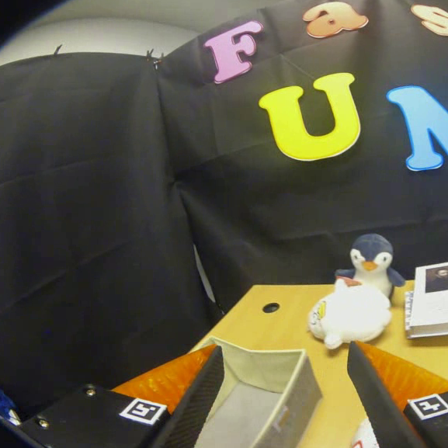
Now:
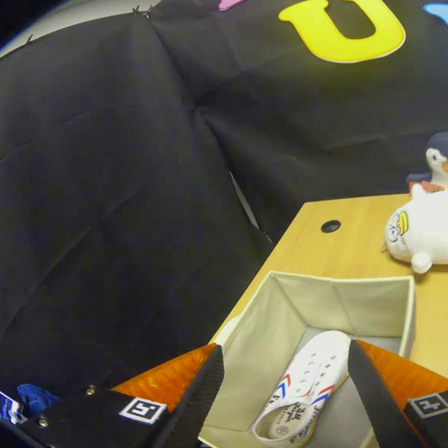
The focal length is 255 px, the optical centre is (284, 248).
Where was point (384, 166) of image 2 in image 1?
[325, 257]
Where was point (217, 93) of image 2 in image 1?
[197, 173]
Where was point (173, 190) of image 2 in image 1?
[142, 254]
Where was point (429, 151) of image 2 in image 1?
[353, 251]
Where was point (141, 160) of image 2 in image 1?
[121, 221]
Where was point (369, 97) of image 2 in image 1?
[319, 196]
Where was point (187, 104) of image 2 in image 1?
[170, 177]
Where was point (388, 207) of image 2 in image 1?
[319, 296]
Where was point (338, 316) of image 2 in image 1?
[257, 375]
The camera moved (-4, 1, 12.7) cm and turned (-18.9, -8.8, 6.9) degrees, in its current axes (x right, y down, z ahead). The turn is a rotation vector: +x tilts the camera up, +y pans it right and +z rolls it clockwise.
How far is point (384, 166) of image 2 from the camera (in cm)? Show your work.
In image 1: (325, 257)
Lens distortion: too large to triangulate
Depth by eye ≈ 69.5 cm
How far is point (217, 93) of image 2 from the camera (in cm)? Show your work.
In image 1: (197, 173)
Lens distortion: too large to triangulate
Depth by eye ≈ 71.7 cm
